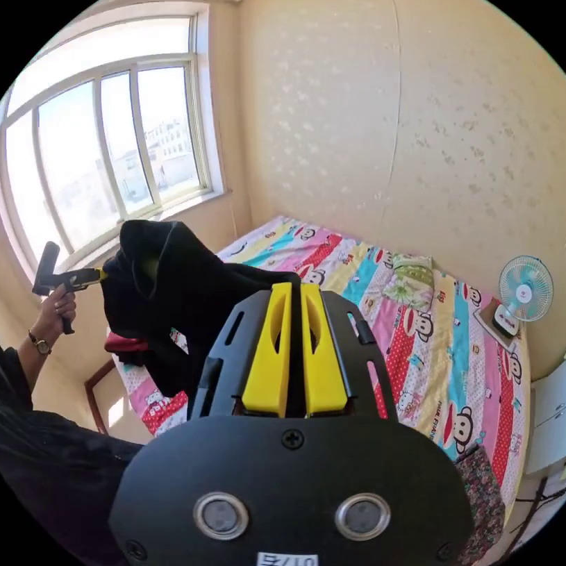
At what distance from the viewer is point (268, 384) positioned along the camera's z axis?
0.064 metres

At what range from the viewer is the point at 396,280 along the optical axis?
39.38 inches

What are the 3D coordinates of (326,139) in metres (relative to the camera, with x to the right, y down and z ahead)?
(0.272, -0.937, 1.056)

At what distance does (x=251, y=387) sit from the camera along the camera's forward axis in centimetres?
6.3

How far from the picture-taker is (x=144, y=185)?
3.942 ft

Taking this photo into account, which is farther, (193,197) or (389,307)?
(193,197)

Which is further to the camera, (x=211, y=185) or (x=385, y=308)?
(x=211, y=185)

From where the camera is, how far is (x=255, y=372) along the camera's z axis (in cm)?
6.8

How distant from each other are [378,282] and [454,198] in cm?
69.3

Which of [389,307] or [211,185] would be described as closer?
[389,307]

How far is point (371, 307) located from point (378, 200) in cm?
70.7

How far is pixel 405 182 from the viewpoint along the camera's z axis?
931mm

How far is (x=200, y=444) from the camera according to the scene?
0.132ft

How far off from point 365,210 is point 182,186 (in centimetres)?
149.5

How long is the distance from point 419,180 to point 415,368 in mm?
1011

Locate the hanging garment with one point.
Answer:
[174, 283]

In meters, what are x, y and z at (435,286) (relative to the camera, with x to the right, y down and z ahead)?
(0.920, 0.014, 0.960)

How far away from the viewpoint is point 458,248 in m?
0.904
